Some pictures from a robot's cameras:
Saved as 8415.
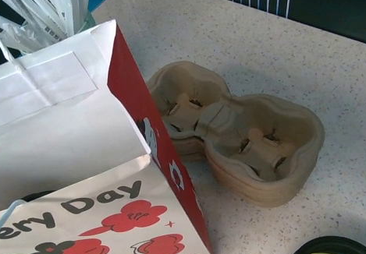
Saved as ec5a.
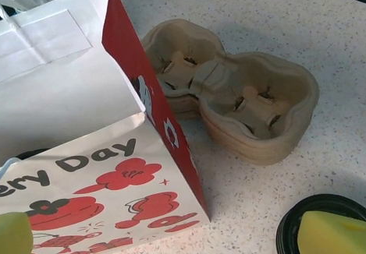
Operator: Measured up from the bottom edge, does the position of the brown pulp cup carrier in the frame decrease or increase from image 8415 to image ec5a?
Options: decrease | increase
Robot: increase
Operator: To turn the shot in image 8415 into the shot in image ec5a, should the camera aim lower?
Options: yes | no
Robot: yes
